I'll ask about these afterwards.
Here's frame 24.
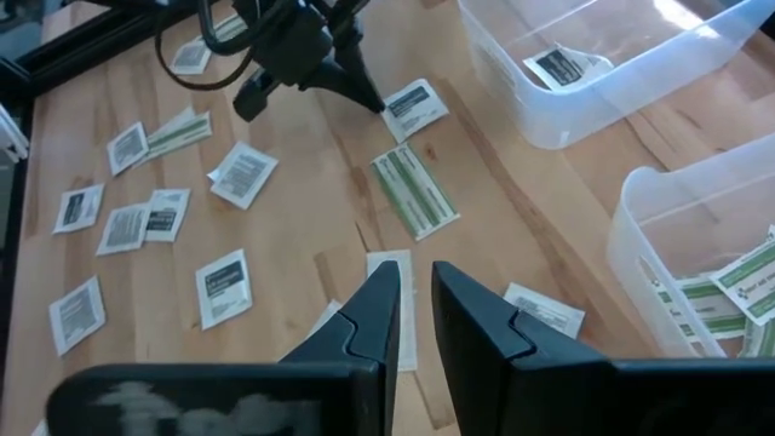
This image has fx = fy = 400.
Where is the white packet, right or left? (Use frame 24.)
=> Left.
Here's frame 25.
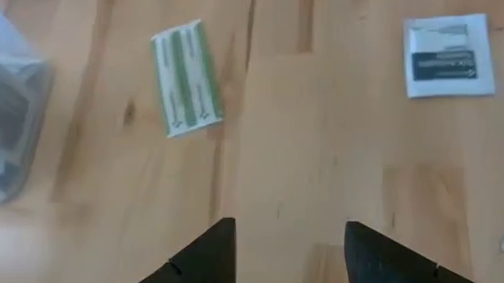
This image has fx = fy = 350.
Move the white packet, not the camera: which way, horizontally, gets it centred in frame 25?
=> Left.
